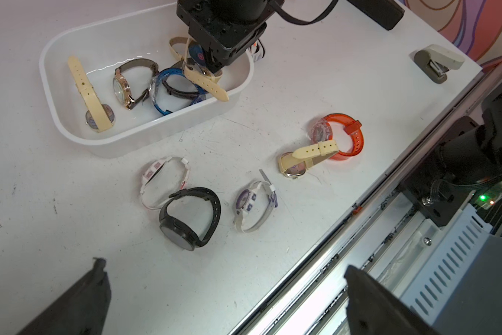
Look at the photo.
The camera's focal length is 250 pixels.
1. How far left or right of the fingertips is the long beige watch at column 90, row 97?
Approximately 15.7 cm left.
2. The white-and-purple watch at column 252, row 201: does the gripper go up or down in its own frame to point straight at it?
It's down in the gripper's frame.
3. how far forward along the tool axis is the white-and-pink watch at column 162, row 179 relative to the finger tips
Approximately 19.9 cm.
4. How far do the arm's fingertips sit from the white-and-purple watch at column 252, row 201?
19.5 cm from the fingertips.
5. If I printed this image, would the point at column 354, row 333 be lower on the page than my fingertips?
Yes.
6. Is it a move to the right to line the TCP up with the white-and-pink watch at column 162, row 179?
No
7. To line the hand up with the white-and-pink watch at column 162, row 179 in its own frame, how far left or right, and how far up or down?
It's 7.6 cm left and 9.2 cm down in the gripper's frame.
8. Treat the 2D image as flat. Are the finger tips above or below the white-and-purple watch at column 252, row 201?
The finger tips appear below the white-and-purple watch at column 252, row 201 in the 2D image.
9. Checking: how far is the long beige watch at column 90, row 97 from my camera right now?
Depth: 29.3 cm.
